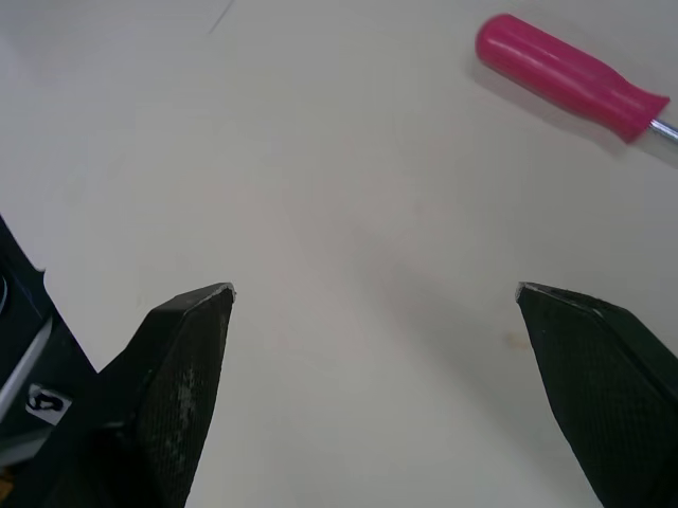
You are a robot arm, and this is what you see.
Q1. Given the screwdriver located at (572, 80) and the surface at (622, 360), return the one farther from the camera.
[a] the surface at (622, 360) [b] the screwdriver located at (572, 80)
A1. [b] the screwdriver located at (572, 80)

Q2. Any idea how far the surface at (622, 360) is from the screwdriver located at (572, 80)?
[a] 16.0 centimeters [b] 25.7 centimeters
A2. [a] 16.0 centimeters

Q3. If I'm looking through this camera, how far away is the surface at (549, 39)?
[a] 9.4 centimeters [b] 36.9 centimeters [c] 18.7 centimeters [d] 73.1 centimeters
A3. [c] 18.7 centimeters

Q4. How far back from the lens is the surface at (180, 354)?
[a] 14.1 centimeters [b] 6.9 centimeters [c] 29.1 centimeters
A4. [b] 6.9 centimeters

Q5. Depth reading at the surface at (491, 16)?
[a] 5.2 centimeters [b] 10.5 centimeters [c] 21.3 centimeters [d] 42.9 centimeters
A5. [c] 21.3 centimeters

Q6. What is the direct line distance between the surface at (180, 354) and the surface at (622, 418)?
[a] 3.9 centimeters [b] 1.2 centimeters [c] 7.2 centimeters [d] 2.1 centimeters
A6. [c] 7.2 centimeters

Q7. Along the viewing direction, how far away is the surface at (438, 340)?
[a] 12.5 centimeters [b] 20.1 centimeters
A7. [b] 20.1 centimeters

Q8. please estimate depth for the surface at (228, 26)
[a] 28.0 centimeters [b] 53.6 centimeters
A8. [a] 28.0 centimeters

